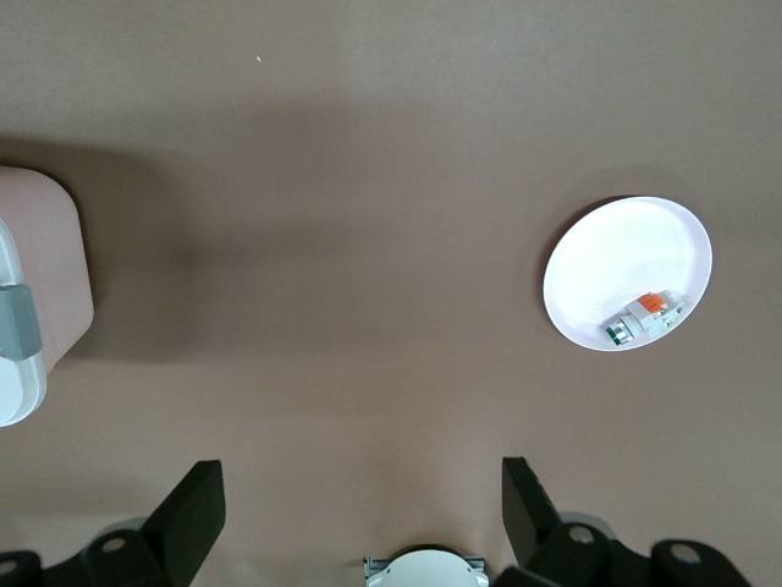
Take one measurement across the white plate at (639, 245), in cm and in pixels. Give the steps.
Actual size ≈ 18.6 cm
Edges: (547, 306), (709, 241)
Size in the image = sqrt((709 - 547)^2 + (306 - 241)^2) = 175 px
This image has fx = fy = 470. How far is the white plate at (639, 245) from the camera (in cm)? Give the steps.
Distance from the camera = focal length * actual size / size in the image = 470 * 18.6 / 175 = 50.0 cm
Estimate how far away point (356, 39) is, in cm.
43.8
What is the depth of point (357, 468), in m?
0.657
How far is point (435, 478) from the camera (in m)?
0.666
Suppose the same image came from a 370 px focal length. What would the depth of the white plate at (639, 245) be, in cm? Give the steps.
Distance from the camera = focal length * actual size / size in the image = 370 * 18.6 / 175 = 39.3 cm
